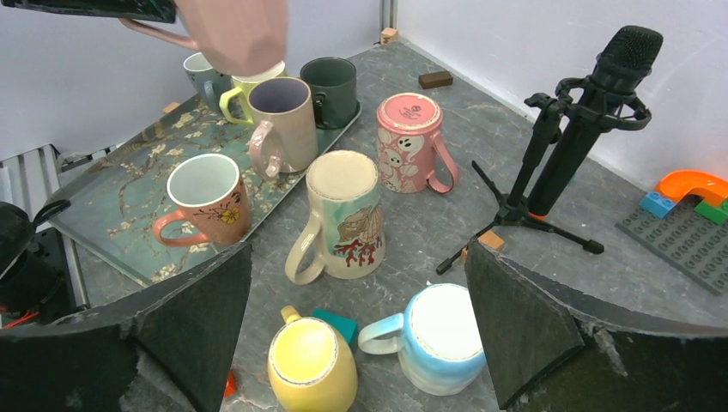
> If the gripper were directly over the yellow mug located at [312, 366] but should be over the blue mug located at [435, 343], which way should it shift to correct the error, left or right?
right
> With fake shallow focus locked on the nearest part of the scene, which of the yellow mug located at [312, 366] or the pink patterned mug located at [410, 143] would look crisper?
the yellow mug
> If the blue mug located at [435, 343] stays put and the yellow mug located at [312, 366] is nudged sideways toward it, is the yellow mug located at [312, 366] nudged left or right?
right
